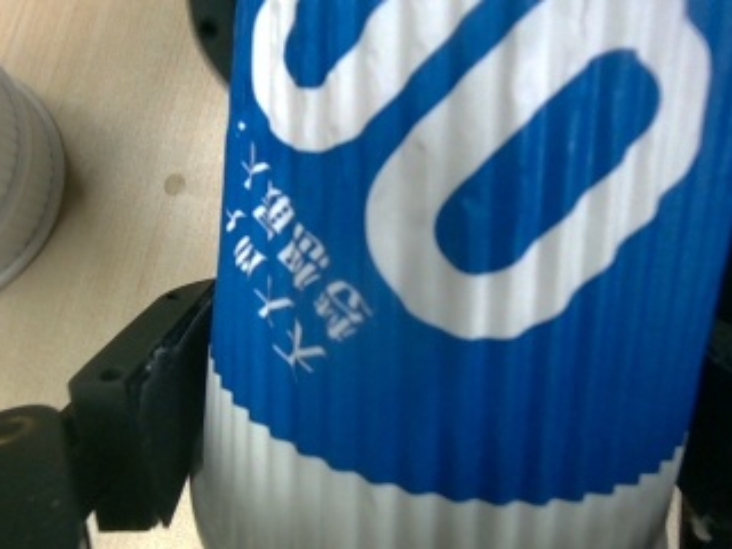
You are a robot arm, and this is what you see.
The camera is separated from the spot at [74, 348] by 5.2 inches.
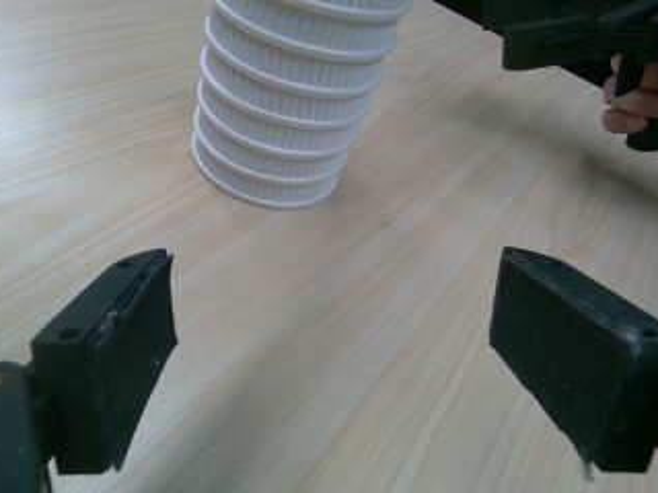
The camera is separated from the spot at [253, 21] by 6.0 inches.
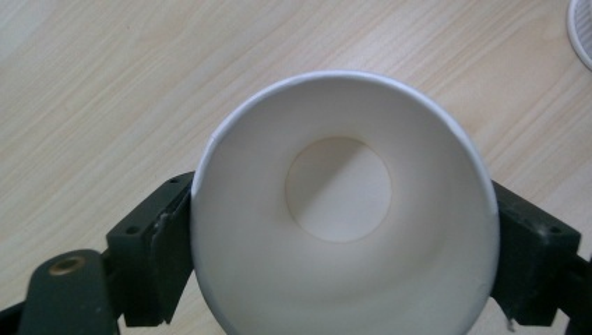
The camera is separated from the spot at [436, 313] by 3.1 inches.
